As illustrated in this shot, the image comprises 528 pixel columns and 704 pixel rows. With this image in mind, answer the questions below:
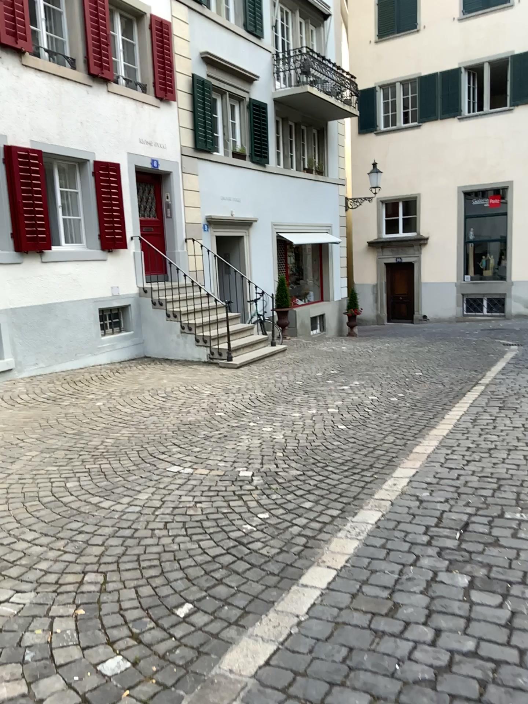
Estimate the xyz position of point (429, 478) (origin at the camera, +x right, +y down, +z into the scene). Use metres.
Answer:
(1.11, 0.87, 3.95)

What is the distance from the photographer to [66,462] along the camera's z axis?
438 cm

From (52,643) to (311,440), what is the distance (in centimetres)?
302

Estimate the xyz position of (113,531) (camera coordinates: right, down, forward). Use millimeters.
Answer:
(-839, 996, 3219)

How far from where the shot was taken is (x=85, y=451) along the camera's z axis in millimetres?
4641

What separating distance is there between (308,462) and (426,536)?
1433 mm

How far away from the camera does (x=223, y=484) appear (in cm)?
397

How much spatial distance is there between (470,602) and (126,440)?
3260 mm

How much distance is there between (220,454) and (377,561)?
2.03 m

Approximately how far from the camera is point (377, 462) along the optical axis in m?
4.35

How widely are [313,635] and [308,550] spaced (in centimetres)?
75

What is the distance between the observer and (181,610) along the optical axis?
2.43 metres

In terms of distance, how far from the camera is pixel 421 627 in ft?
7.42

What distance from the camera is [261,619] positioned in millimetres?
2369

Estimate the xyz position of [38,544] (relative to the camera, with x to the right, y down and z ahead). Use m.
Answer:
(-1.17, 1.01, 3.03)

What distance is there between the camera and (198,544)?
10.1 feet

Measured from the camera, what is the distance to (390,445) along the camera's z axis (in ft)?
15.5
